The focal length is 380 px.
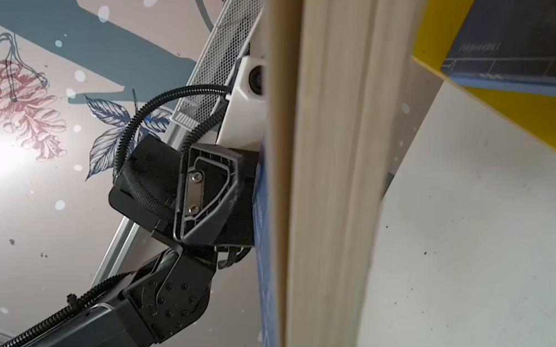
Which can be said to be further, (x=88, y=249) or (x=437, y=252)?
(x=88, y=249)

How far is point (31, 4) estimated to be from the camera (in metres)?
0.62

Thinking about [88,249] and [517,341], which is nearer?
[517,341]

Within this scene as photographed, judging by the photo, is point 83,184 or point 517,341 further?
point 83,184

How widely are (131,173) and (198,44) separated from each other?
37.0 cm

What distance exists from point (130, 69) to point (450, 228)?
1.798ft

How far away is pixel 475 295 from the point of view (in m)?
0.36

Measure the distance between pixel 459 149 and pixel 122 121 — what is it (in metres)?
0.54

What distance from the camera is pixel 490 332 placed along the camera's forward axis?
33.2cm

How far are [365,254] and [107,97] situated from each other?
0.68 meters

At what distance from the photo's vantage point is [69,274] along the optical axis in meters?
0.71

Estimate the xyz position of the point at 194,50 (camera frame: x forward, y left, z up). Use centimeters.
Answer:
(64.6, 14.0, 19.7)

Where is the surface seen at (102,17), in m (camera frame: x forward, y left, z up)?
(0.629, 0.283, 0.240)

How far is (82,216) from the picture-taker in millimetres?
689

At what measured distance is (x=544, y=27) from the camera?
189mm

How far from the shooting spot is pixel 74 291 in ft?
2.34

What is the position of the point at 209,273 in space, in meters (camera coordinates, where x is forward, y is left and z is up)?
(0.349, 0.060, -0.084)

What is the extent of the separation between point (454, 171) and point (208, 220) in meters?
0.36

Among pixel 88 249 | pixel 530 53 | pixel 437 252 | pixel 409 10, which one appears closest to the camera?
pixel 409 10

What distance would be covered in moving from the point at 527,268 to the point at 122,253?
0.60m

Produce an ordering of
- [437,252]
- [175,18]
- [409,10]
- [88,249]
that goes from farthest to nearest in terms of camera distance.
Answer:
1. [88,249]
2. [175,18]
3. [437,252]
4. [409,10]

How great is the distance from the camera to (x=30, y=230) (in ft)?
2.26

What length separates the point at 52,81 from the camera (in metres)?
0.64
